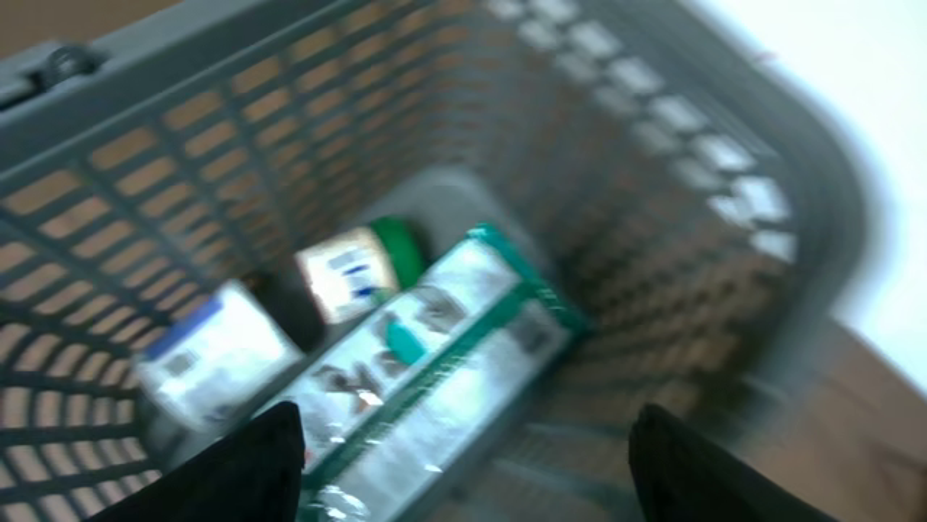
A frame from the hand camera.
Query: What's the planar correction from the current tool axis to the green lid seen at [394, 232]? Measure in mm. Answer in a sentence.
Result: In the tool frame, pointing the fingers straight at the green lid seen at [394, 232] calls for a shift of 59 millimeters to the left and 78 millimeters down.
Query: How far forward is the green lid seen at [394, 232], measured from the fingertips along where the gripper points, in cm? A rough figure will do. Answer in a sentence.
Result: Counting only the direction the gripper points, the green lid seen at [394, 232] is ahead of the jaw tips by 29 centimeters.
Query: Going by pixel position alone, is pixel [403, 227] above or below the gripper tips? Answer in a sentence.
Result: Pixel [403, 227] appears above the gripper tips in the camera image.
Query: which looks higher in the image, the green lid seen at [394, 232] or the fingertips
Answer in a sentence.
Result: In the image, the green lid seen at [394, 232] appears higher than the fingertips.
